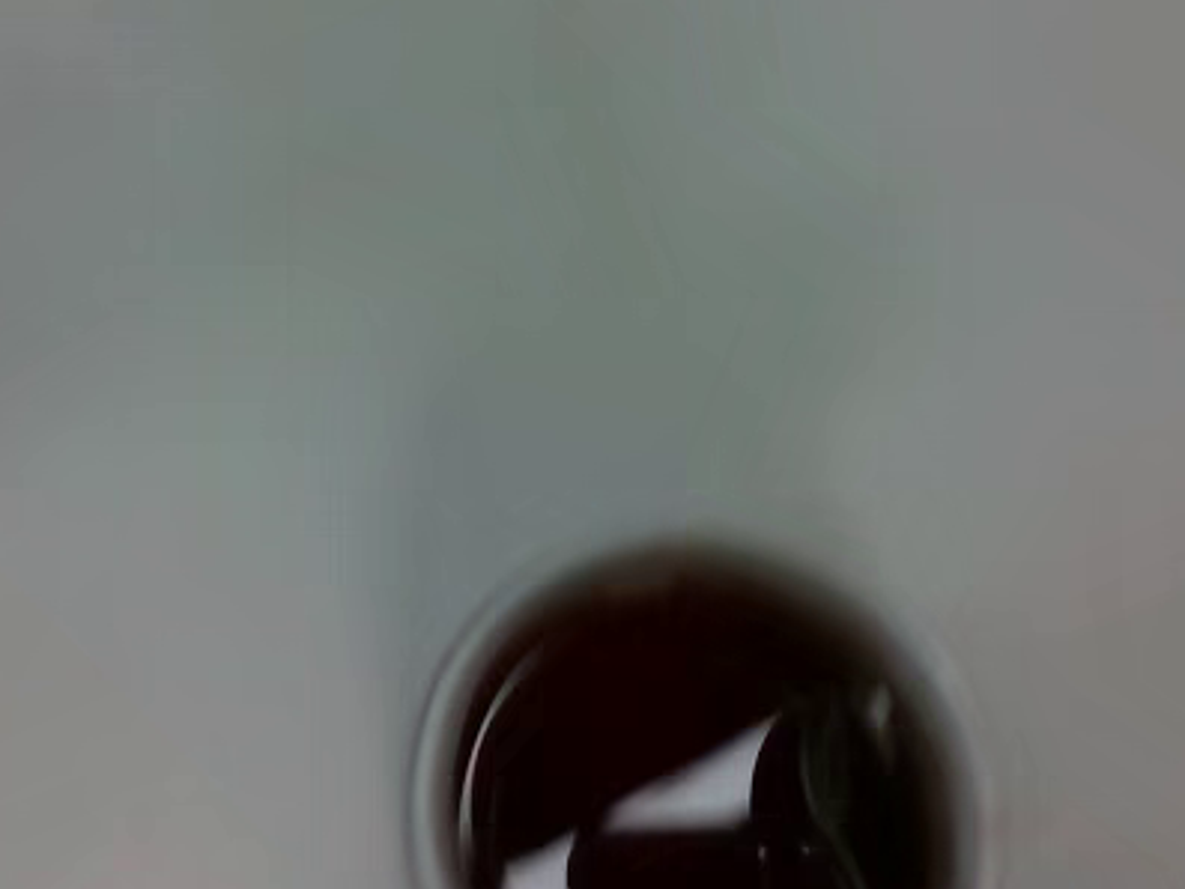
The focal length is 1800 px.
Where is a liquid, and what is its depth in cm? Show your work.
Location: (637, 774)
Opposite edges: (458, 760), (938, 760)
Size in pixels = 938 - 458 = 480 px
True size ~ 8.6 cm
Distance from the camera = focal length * true size / size in pixels = 1800 * 8.6 / 480 = 32.2 cm
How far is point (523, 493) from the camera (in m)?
0.347
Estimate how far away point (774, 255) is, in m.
0.361
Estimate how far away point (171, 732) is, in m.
0.334
